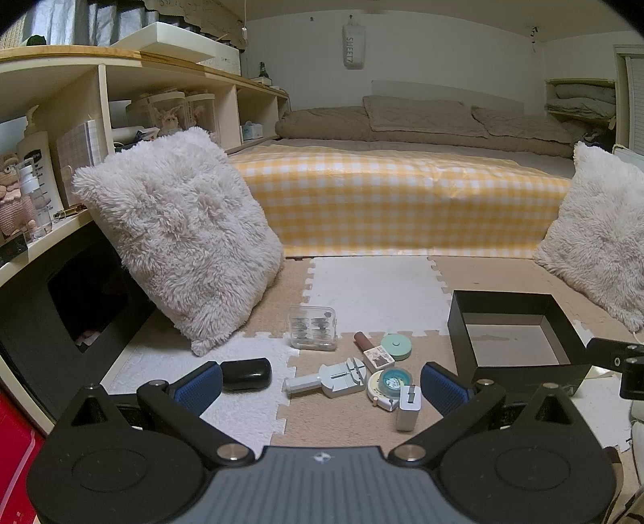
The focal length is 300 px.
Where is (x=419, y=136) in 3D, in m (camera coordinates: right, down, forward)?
(0.551, -0.879, 1.465)

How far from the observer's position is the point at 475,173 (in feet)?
1.936

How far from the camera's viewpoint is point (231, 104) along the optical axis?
0.902 meters

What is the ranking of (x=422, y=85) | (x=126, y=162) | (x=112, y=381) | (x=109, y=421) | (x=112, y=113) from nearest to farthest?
(x=109, y=421), (x=126, y=162), (x=112, y=381), (x=112, y=113), (x=422, y=85)

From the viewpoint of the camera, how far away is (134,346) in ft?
1.579

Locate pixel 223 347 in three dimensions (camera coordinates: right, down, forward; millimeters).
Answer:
(-163, 90, 478)

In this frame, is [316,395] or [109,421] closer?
[109,421]

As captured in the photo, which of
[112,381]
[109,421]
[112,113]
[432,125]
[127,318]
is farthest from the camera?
[432,125]

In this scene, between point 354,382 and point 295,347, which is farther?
point 295,347

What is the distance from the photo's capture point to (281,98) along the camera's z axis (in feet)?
5.076

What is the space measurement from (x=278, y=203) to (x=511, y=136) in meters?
1.659

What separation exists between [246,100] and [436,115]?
113.6 centimetres

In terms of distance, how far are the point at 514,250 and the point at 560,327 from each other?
1.231ft

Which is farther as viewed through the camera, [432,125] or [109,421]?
[432,125]

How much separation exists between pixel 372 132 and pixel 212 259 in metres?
1.408

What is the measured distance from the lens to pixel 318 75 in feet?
5.327

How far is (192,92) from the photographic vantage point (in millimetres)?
768

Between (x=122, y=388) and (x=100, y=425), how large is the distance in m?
0.441

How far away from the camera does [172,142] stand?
18.03 inches

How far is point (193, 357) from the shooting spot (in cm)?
45.8

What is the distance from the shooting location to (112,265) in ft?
1.721

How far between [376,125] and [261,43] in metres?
1.055

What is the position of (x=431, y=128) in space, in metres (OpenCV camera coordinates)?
(0.634, -0.942, 1.458)
